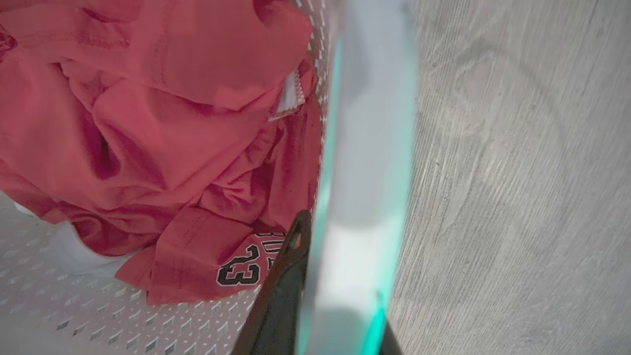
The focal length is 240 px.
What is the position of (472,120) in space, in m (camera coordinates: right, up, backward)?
(0.143, 0.050, -0.214)

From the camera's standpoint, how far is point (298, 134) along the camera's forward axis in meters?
0.18

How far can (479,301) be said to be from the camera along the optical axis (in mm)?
256

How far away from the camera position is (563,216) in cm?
22.4

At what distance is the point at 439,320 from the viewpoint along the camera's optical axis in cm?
26.7

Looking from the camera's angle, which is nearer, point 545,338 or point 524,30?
point 524,30

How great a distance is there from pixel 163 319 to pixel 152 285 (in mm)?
27

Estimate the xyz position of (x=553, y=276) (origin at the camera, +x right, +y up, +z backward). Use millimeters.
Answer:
(250, -104, -238)

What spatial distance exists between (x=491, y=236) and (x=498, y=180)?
0.06 metres

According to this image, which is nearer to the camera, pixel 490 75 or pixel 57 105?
pixel 57 105

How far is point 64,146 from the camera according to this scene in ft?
0.53

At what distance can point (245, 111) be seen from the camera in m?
0.15

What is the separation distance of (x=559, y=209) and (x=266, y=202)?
276 mm

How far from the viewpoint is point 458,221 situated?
0.785ft

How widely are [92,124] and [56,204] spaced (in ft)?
0.29

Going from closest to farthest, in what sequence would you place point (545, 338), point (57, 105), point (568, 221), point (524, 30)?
point (57, 105) → point (524, 30) → point (568, 221) → point (545, 338)

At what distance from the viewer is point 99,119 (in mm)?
153

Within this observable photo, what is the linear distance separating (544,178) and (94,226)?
15.77 inches

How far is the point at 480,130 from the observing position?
0.22m

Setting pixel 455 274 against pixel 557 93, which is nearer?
pixel 557 93

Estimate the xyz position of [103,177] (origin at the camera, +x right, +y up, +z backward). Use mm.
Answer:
(-147, -1, -166)

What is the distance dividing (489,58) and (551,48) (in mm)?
52

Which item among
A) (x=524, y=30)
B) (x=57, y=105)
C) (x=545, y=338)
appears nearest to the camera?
(x=57, y=105)
